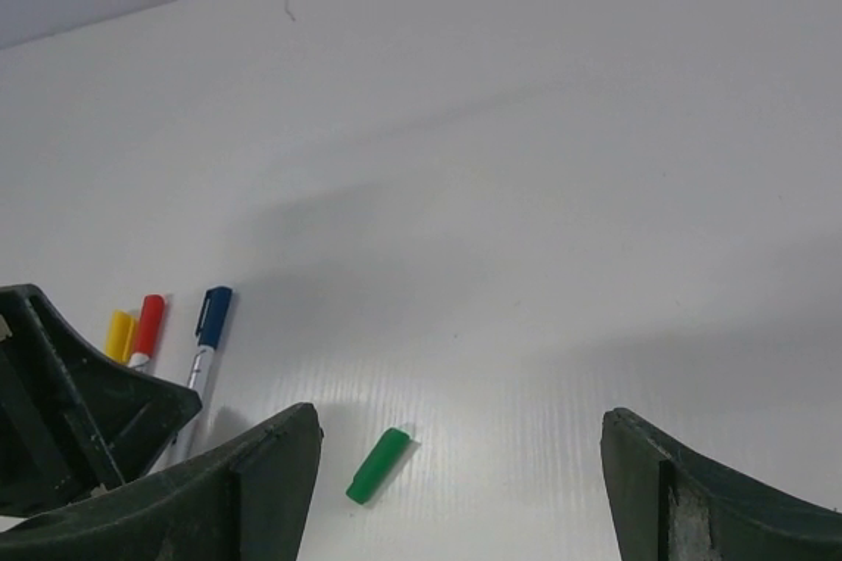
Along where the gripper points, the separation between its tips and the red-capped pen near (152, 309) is 17.7 cm.
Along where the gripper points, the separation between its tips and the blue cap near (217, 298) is 17.3 cm.
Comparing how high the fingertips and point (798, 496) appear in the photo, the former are higher.
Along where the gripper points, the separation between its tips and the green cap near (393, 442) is 6.7 cm.
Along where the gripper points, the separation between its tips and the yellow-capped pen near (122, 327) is 16.8 cm.
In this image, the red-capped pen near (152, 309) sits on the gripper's left.
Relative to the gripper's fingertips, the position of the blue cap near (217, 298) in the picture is higher.
